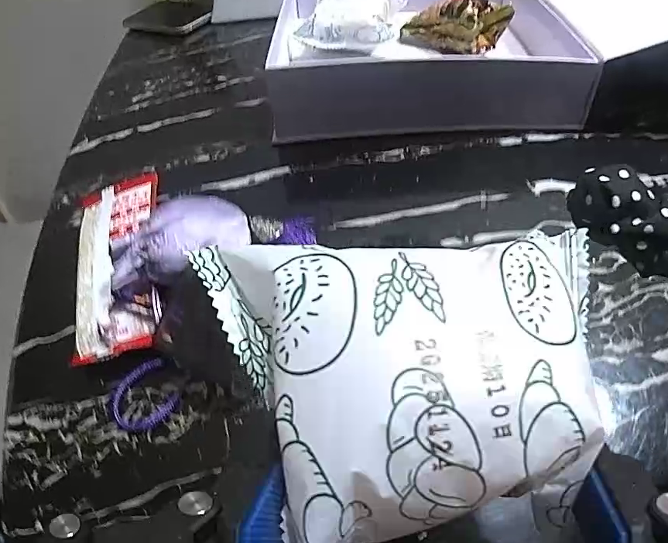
**How much distance separates the camera from the lilac pouch at column 186, row 237 (centimetres)?**
22.4 cm

**how far past the red snack packet at column 112, row 276 is the brown-green snack at column 457, row 20, depth-wise
In centimetres, please.**
12.5 cm

**How far into the scene is the white bread packet at column 426, row 376, counting from the camera (centimetres)?**
8.2 cm

**Which is closest to the camera between the open white box at column 433, row 89 and the surface at column 193, row 118?**
the open white box at column 433, row 89

**What's the camera depth reading for the surface at column 324, row 397 (centimetres)?**
8.4 cm

**In terms of depth, which comes first from the camera: the surface at column 587, row 44 or the surface at column 103, row 349?**
the surface at column 103, row 349

**Looking at this photo, what's the depth of the surface at column 439, row 42 (centimetres)?**
37.9 cm

